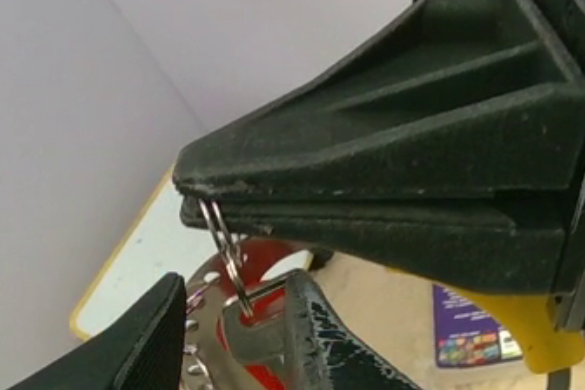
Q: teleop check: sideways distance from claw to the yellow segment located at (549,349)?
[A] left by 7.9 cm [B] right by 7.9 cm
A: [B]
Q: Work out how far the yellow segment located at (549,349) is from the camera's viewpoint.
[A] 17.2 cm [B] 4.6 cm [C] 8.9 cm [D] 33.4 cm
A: [A]
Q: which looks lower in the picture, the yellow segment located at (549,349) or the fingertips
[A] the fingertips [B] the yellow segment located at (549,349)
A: [B]
